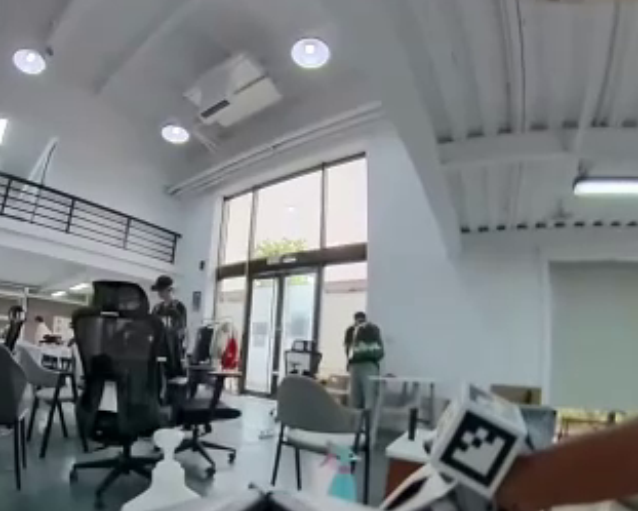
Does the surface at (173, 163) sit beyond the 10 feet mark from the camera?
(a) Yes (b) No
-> (a) Yes
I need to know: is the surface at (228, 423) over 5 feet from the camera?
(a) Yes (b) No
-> (a) Yes
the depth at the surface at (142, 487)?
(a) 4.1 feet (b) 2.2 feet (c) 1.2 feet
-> (a) 4.1 feet
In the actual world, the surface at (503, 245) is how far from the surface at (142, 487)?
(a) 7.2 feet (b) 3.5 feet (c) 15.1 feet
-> (c) 15.1 feet
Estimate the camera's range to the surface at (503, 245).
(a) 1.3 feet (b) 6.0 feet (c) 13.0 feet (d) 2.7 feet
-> (c) 13.0 feet
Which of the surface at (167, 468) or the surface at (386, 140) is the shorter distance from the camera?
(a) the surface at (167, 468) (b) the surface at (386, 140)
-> (a) the surface at (167, 468)
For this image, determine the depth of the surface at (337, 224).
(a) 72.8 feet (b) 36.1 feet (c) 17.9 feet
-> (c) 17.9 feet
